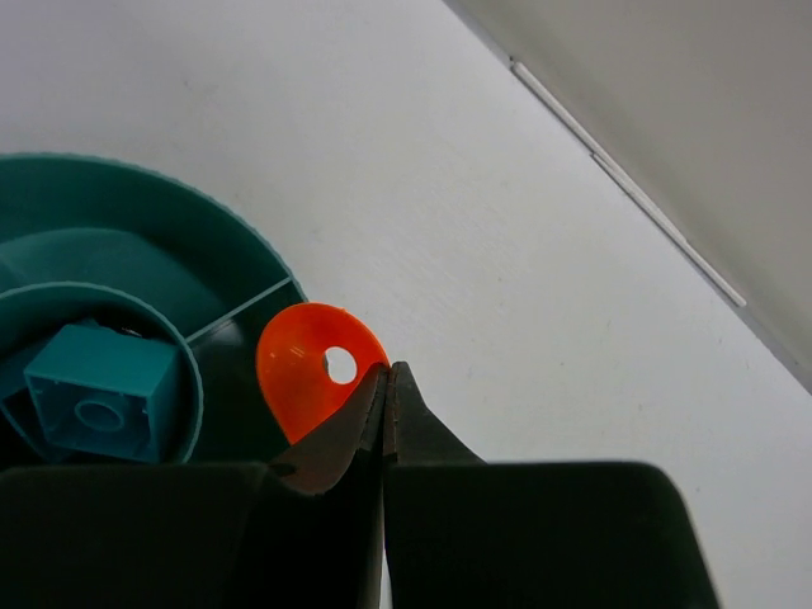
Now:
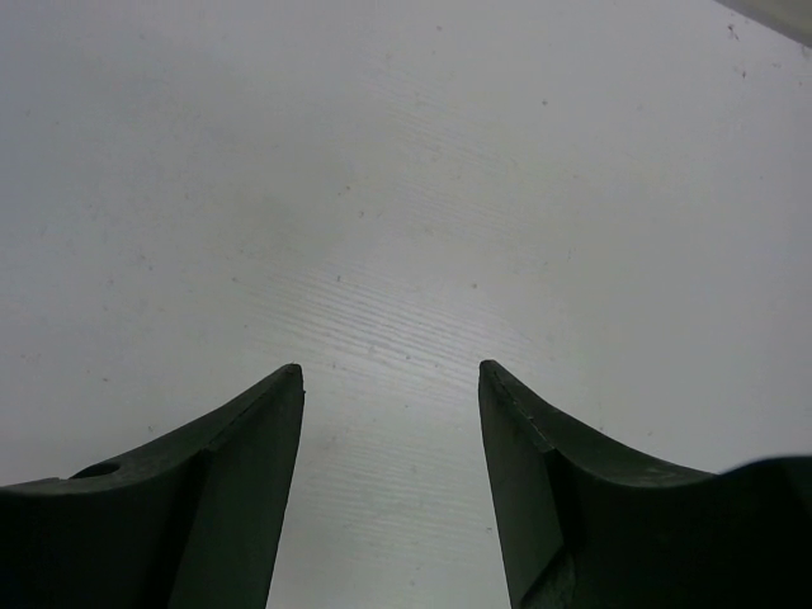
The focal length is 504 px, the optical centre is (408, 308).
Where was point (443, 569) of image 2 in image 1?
out of view
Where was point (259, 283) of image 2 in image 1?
out of view
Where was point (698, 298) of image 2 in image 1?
out of view
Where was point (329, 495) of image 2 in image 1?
out of view
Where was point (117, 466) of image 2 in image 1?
on the gripper
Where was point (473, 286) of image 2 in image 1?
out of view
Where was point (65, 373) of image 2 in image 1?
out of view
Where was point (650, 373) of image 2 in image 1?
out of view
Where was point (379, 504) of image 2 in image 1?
out of view
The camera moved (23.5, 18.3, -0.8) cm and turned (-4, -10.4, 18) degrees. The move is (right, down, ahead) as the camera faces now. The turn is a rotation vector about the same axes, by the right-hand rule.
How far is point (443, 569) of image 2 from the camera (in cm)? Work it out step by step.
Same point in image 1: out of view, so can't triangulate
Estimated depth: about 28.6 cm
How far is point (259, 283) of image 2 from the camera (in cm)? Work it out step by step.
Same point in image 1: out of view, so can't triangulate
Estimated depth: about 29.1 cm
